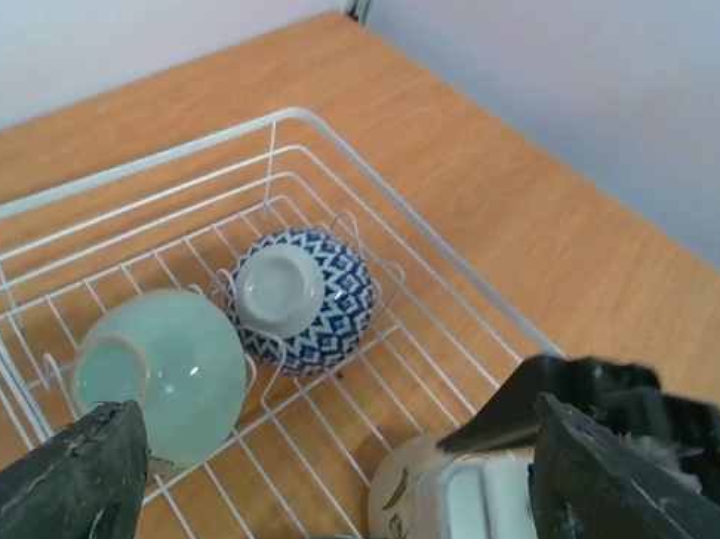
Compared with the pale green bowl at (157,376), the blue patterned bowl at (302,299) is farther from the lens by 0.070 m.
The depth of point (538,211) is 0.687 m.
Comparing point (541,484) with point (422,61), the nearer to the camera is point (541,484).
